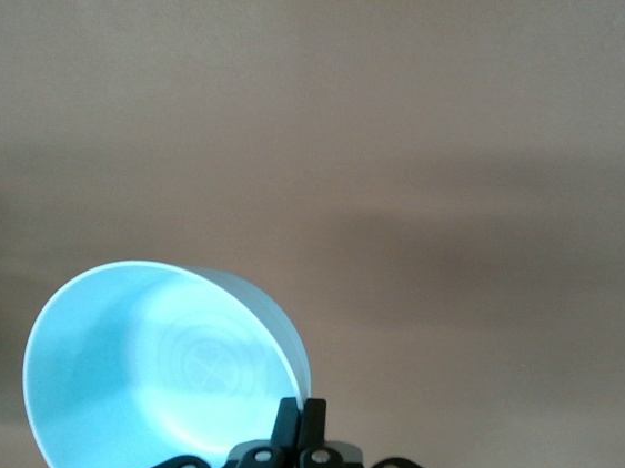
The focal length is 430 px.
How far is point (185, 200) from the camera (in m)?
0.450
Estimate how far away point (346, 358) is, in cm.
52.1
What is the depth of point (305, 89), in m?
0.402
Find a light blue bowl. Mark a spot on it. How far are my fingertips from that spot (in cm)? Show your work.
Where the fingertips would meet: at (305, 424), depth ≈ 16.4 cm
Light blue bowl: at (157, 363), depth ≈ 19.8 cm
Forward = object depth − fingertip depth = 19.8 − 16.4 = 3.4 cm
Right of the fingertips ≈ -7.1 cm
Down from the fingertips ≈ -1.6 cm
Straight-line distance = √(forward² + right² + down²) = √(3.4² + (-7.1)² + (-1.6)²) = 8.0 cm
